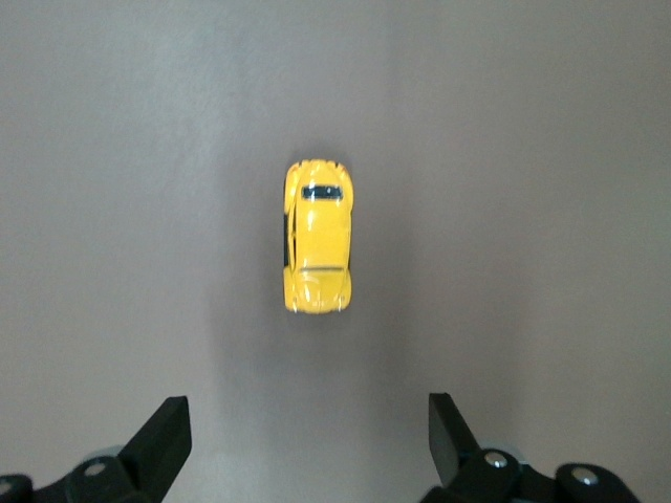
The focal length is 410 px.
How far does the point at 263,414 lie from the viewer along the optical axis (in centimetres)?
31.4

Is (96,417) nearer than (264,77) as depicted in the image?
No

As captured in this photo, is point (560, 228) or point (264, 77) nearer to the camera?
point (264, 77)

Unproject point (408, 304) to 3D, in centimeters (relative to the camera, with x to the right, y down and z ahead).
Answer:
(5.5, 4.0, 31.7)

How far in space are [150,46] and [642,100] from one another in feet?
1.190

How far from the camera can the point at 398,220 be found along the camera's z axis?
303mm

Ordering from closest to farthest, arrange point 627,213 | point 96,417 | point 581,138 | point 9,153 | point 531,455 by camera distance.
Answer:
point 9,153 → point 96,417 → point 581,138 → point 627,213 → point 531,455

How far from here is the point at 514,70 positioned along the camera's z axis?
294 millimetres

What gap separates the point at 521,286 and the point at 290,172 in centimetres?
20.8

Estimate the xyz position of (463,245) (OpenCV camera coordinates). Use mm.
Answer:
(98, -6, 315)

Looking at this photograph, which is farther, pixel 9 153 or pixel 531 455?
pixel 531 455

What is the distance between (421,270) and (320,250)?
93mm

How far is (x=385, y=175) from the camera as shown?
11.58 inches

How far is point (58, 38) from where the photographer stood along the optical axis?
243mm

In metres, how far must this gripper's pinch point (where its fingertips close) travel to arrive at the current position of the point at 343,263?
0.120

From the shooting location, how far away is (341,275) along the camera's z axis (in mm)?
276

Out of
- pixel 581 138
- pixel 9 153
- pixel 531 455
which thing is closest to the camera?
pixel 9 153

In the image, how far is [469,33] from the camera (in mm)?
283

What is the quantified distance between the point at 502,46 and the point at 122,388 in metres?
0.369

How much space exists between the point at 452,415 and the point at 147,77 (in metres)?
0.260

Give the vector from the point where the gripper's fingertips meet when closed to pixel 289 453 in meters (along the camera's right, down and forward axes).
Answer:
(-0.028, 0.101, 0.161)

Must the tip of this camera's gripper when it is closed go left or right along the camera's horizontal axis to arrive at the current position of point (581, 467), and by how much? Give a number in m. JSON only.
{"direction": "right", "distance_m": 0.070}

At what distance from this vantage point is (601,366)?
1.184 ft

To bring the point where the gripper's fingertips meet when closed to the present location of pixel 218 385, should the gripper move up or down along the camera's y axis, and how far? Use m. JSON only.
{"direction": "down", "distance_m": 0.039}

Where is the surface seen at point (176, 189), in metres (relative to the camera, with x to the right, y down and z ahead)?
(-0.108, -0.043, 0.271)

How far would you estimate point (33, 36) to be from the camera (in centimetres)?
24.0

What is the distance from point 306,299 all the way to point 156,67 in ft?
0.583
